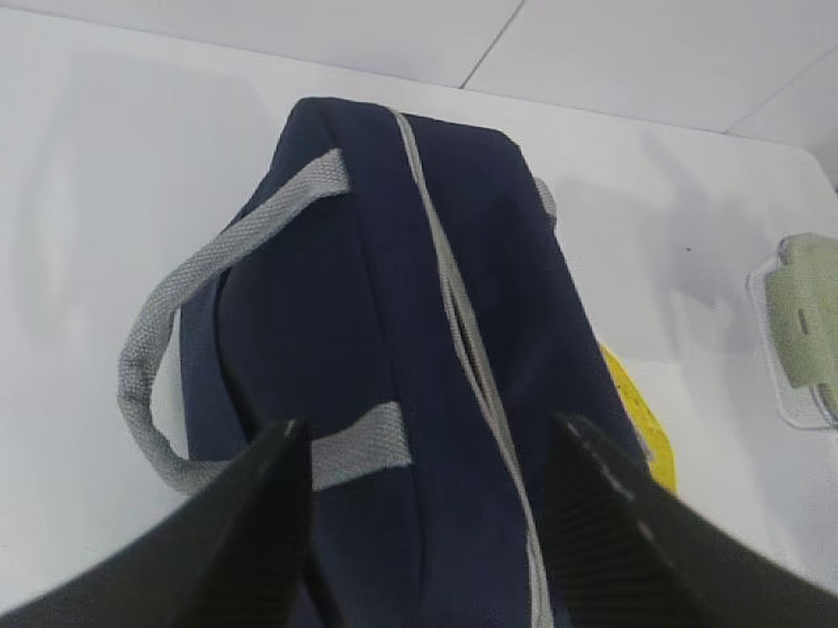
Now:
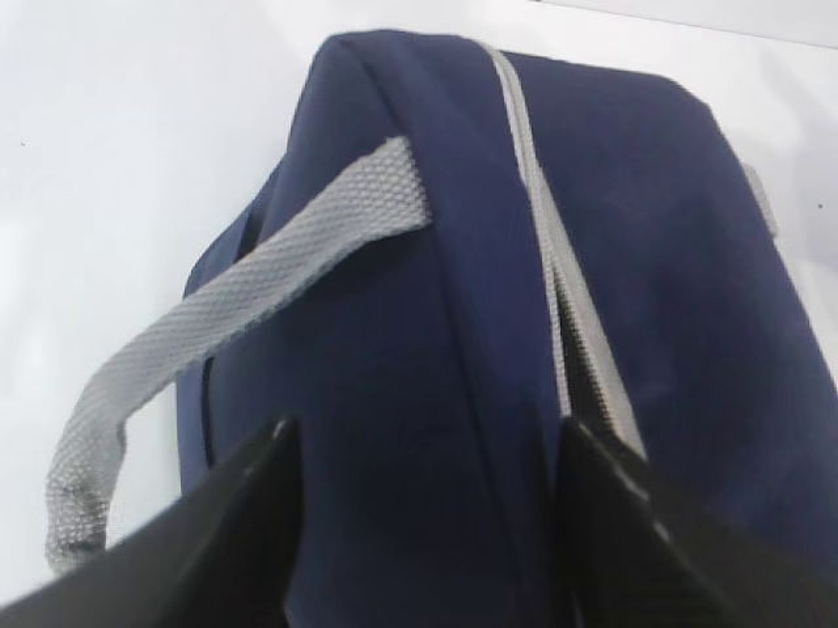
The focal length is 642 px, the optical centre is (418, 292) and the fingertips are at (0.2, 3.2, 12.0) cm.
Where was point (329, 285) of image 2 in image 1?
[296, 225]
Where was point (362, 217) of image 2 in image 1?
[314, 186]
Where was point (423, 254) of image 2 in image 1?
[347, 206]
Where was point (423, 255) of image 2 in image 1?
[347, 207]
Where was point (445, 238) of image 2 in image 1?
[361, 200]
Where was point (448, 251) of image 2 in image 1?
[362, 206]
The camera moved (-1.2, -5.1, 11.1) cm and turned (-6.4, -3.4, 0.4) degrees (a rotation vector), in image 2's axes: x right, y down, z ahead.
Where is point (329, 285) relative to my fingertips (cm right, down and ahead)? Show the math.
Match in image 1: (296, 225)
Lens distortion: small
Without the rotation = (296, 225) rotated by (6.4, 3.4, -0.4) degrees = (333, 153)
Parallax in y = 153 − 285 = -132 px
Pixels from centre = 153 − 292 = -139 px
Depth = (focal length × move down − pixels from centre × move ahead) ÷ parallax = (642 × (-5.1) − (-139) × 11.1) ÷ (-132) = (-3274.2 − (-1542.9)) ÷ (-132) = -1731.3 ÷ (-132) = 13.1 cm
Right of the camera = (x − centre x) × depth ÷ focal length = (329 − 418) × 13.1 ÷ 642 = -1.8 cm
Down from the camera = (y − centre y) × depth ÷ focal length = (285 − 292) × 13.1 ÷ 642 = -0.1 cm
Offset = (right, down, depth) − fingertips = (-1.8, -0.1, 13.1) − (0.2, 3.2, 12.0) = (-2.0, -3.3, 1.1) cm
Is that point where the fingertips would close? no
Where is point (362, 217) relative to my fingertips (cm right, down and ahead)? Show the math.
Match in image 1: (314, 186)
Lens distortion: small
Without the rotation = (314, 186) rotated by (6.4, 3.4, -0.4) degrees = (350, 112)
Parallax in y = 112 − 217 = -105 px
Pixels from centre = 112 − 292 = -180 px
Depth = (focal length × move down − pixels from centre × move ahead) ÷ parallax = (642 × (-5.1) − (-180) × 11.1) ÷ (-105) = (-3274.2 − (-1998)) ÷ (-105) = -1276.2 ÷ (-105) = 12.2 cm
Right of the camera = (x − centre x) × depth ÷ focal length = (362 − 418) × 12.2 ÷ 642 = -1.1 cm
Down from the camera = (y − centre y) × depth ÷ focal length = (217 − 292) × 12.2 ÷ 642 = -1.4 cm
Offset = (right, down, depth) − fingertips = (-1.1, -1.4, 12.2) − (0.2, 3.2, 12.0) = (-1.3, -4.6, 0.2) cm
Is that point where the fingertips would close? no
